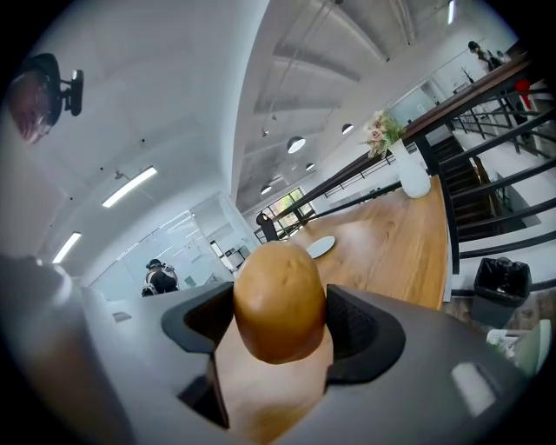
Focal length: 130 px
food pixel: <279, 295>
